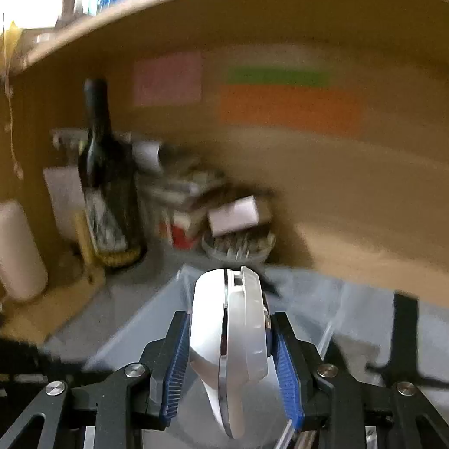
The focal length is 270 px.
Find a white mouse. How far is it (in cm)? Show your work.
Position in the image: (231, 345)
Edge pixels: (190, 351), (269, 353)
Apparent span = √((269 - 190)² + (353 - 351)²) = 79 px
True span ≈ 3.3 cm
Depth = focal length × true span / apparent span = 270 × 3.3 / 79 = 11.3 cm
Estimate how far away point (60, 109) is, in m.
0.352
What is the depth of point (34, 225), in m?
0.378
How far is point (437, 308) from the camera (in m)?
0.294
